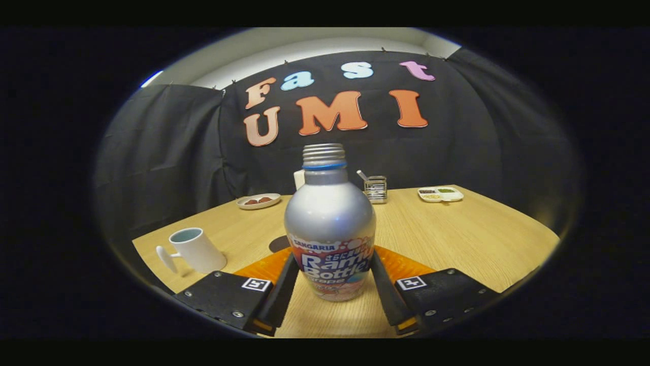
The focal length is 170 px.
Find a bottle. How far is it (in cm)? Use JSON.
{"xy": [330, 229], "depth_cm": 9.3}
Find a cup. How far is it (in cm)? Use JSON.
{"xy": [195, 249], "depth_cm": 19.6}
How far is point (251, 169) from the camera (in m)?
1.090
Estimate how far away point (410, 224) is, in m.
0.356
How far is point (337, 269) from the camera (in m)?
0.104
